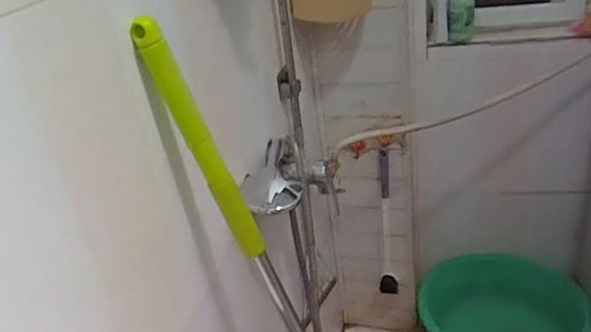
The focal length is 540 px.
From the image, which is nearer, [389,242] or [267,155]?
[267,155]

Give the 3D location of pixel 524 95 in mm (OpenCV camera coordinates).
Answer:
(561, -173, 1327)

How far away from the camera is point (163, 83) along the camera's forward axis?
613 mm

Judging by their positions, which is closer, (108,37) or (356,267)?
(108,37)

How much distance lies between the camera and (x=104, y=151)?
1.882 ft

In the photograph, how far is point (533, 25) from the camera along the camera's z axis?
1445mm

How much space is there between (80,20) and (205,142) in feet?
0.64

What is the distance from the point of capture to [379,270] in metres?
1.66

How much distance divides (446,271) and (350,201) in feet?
1.43

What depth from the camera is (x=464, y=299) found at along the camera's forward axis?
5.366ft

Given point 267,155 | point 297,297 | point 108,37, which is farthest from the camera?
point 297,297

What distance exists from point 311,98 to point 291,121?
0.29 m

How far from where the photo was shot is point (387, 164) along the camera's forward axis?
4.975 feet

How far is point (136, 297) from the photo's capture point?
2.128 ft

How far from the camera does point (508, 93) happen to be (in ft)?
4.29

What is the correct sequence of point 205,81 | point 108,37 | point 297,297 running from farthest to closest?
1. point 297,297
2. point 205,81
3. point 108,37

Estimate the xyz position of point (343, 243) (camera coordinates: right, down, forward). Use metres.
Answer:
(0.153, 0.248, 1.730)

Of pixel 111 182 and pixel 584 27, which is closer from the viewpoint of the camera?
pixel 111 182

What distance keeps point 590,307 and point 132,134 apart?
4.783ft

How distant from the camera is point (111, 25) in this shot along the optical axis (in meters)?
0.58

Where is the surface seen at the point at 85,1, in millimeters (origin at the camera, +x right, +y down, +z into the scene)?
(-212, -166, 545)

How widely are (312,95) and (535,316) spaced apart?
91.2 cm

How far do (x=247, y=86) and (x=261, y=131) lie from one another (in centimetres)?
10.7
